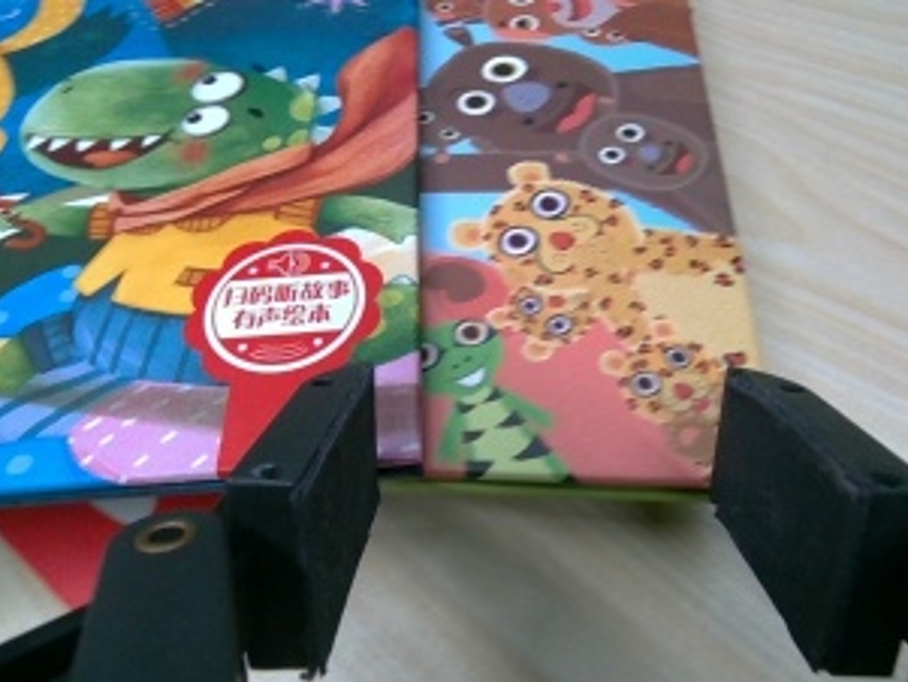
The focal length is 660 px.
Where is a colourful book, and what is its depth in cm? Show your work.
Position in the image: (580, 258)
Edges: (426, 244), (734, 244)
Apparent span = 734 - 426 = 308 px
Physical span ≈ 6.5 cm
Depth = focal length * physical span / apparent span = 660 * 6.5 / 308 = 13.9 cm
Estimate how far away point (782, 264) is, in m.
0.173
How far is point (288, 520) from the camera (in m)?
0.063
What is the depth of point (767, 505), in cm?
8.1
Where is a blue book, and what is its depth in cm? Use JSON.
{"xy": [70, 227], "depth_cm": 12.5}
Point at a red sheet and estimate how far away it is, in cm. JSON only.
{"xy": [52, 544], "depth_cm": 14.2}
